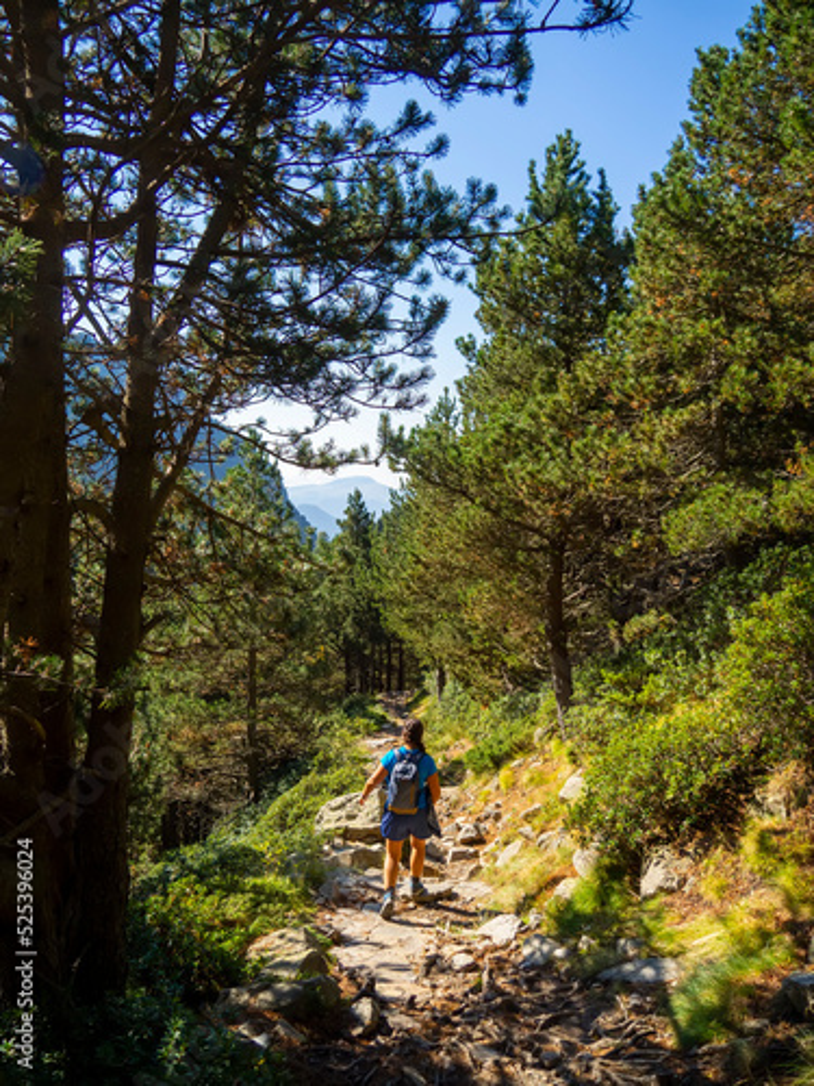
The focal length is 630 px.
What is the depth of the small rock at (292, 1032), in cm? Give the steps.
Endpoints: (276, 1022), (305, 1043)
Physical size: about 21.8 cm
Size in pixels = sqrt((305 - 276)^2 + (1043 - 1022)^2) = 36 px
Distance from the camera = focal length * physical size / size in pixels = 630 * 21.8 / 36 = 381.5 cm
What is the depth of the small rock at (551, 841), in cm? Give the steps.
Endpoints: (536, 843), (571, 838)
Physical size: about 39.7 cm
Size in pixels = sqrt((571 - 536)^2 + (843 - 838)^2) = 35 px
Distance from the camera = focal length * physical size / size in pixels = 630 * 39.7 / 35 = 714.6 cm
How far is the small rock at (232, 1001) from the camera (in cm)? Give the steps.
Endpoints: (215, 1004), (250, 997)
Physical size: about 23.6 cm
Size in pixels = sqrt((250 - 215)^2 + (1004 - 997)^2) = 36 px
Distance from the camera = focal length * physical size / size in pixels = 630 * 23.6 / 36 = 413.0 cm
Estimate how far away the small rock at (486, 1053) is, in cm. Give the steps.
Endpoints: (468, 1050), (500, 1057)
Physical size: about 19.3 cm
Size in pixels = sqrt((500 - 468)^2 + (1057 - 1050)^2) = 33 px
Distance from the camera = focal length * physical size / size in pixels = 630 * 19.3 / 33 = 368.5 cm
